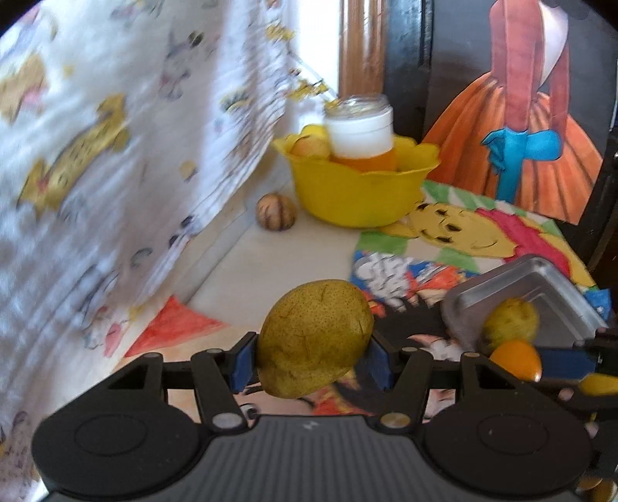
Suppose the small brown fruit @ (x=275, y=211) leans over sideways onto the small orange fruit @ (x=516, y=356). Which side of the small brown fruit @ (x=275, y=211) should be propped, left or right, camera's view?
Right

Leave the rightmost of the two items and take the other. Which one gets taken, the small brown fruit @ (x=275, y=211) or the small orange fruit @ (x=516, y=356)?
The small brown fruit

Of the statements the small brown fruit @ (x=275, y=211) is nearer or the small orange fruit @ (x=516, y=356) is nearer, regarding closeness to the lens, which one holds?
The small orange fruit is nearer

